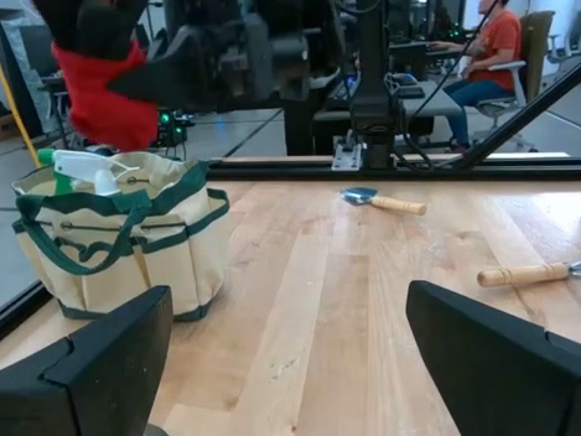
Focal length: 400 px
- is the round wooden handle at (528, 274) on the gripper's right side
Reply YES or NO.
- YES
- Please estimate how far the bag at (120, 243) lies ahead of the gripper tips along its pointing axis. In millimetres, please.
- 194 millimetres
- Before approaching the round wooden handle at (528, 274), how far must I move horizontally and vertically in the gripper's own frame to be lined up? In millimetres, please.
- 265 millimetres to the right; 123 millimetres down
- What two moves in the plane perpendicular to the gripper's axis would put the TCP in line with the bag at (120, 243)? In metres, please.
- 0.112 metres to the left; 0.064 metres down
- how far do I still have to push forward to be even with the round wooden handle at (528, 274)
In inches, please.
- 10.2 inches
